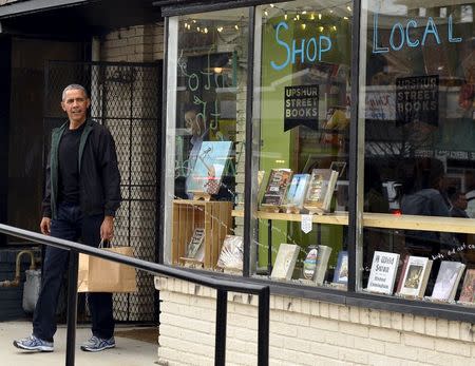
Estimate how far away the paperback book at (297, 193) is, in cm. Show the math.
Edges: (301, 173), (290, 211)
True size ~ 25.2 cm
Size in the image = sqrt((301 - 290)**2 + (211 - 173)**2) = 40 px
Focal length ~ 1140 px
Distance from the camera = focal length * true size / size in the image = 1140 * 25.2 / 40 = 718.2 cm
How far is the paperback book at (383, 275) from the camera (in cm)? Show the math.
Edges: (388, 252), (379, 293)
True size ~ 24.3 cm
Size in the image = sqrt((388 - 379)**2 + (293 - 252)**2) = 42 px
Distance from the camera = focal length * true size / size in the image = 1140 * 24.3 / 42 = 659.6 cm
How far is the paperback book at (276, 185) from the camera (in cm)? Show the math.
Edges: (283, 168), (271, 207)
True size ~ 26.0 cm
Size in the image = sqrt((283 - 271)**2 + (207 - 168)**2) = 41 px
Distance from the camera = focal length * true size / size in the image = 1140 * 26.0 / 41 = 722.9 cm
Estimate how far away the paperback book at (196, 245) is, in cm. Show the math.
Edges: (201, 228), (191, 258)
True size ~ 22.2 cm
Size in the image = sqrt((201 - 191)**2 + (258 - 228)**2) = 32 px
Distance from the camera = focal length * true size / size in the image = 1140 * 22.2 / 32 = 790.9 cm
